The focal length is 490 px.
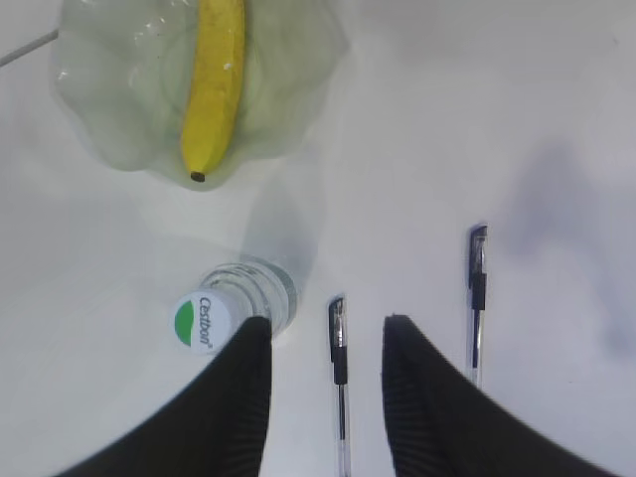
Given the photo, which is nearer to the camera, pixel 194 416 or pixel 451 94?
pixel 194 416

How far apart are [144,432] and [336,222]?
0.342 metres

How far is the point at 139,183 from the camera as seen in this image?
422 millimetres

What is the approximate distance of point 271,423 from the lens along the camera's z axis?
1.306ft

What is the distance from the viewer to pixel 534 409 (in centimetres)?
38.9

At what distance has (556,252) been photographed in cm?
39.9

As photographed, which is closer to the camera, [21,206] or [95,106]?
[95,106]

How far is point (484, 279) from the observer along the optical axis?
394 mm

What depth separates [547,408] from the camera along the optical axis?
1.275 feet

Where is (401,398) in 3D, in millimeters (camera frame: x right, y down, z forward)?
(17, 35, 98)

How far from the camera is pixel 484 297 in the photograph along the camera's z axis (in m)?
0.393

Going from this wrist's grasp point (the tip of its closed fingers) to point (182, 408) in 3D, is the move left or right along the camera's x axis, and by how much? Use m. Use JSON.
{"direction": "left", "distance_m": 0.024}

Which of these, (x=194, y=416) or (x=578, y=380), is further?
(x=578, y=380)

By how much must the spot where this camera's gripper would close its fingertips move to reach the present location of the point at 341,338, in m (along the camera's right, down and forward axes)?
(0.016, 0.062, 0.276)

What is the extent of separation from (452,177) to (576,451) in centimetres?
23.6

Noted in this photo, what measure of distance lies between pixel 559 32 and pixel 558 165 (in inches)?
4.50

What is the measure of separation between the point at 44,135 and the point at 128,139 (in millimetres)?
99

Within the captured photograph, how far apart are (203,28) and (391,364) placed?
35.8cm

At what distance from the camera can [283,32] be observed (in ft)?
1.386

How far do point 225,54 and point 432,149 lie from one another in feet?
0.611

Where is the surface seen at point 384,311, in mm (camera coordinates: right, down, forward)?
(54, 73, 402)

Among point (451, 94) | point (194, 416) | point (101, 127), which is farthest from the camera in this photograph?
point (451, 94)

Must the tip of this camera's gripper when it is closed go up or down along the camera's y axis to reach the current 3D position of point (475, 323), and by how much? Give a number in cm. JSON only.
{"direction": "down", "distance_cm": 5.0}

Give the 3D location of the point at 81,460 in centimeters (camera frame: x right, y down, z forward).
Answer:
(-19.3, 19.4, 40.2)

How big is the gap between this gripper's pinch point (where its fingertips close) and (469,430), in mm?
52

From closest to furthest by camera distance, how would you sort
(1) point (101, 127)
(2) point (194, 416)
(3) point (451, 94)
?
(2) point (194, 416), (1) point (101, 127), (3) point (451, 94)

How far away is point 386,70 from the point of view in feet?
1.381
